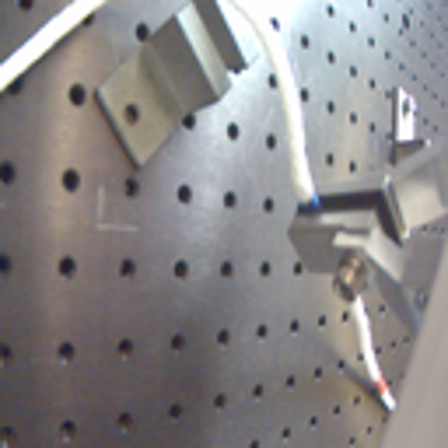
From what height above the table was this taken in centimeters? The lens's height over the table is 13.7 centimeters.
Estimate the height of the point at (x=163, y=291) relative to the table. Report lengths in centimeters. Measured up from the table, the point at (x=163, y=291) is at 0.0 centimeters.
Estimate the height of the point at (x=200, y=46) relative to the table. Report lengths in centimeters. Measured up from the table, the point at (x=200, y=46) is at 2.8 centimeters.
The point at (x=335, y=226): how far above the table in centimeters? Relative to the table, the height of the point at (x=335, y=226) is 6.6 centimeters.
